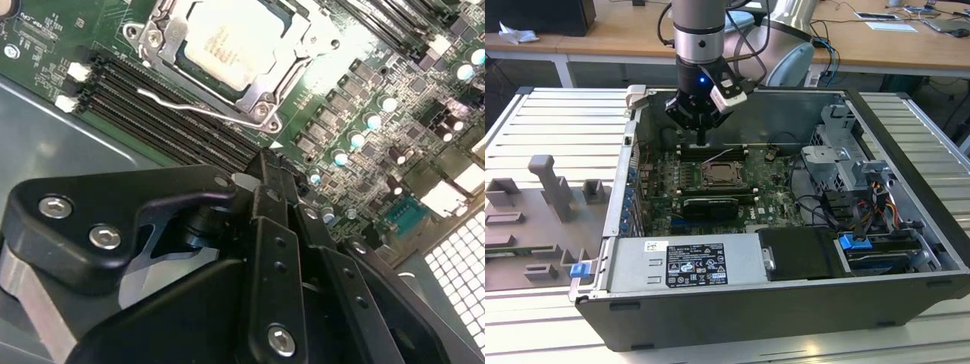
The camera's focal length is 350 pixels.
1. Next: the spot at pixel (189, 323) or the spot at pixel (154, 70), which is closer to the camera?
The spot at pixel (189, 323), it seems.
2. What's the range from the camera to the shiny cpu cover near (311, 47)?
The depth is 18.4 cm.
3. Give the 3D distance separating the spot at pixel (110, 98) and the shiny cpu cover near (311, 47).
Roughly 11.6 cm in a straight line.
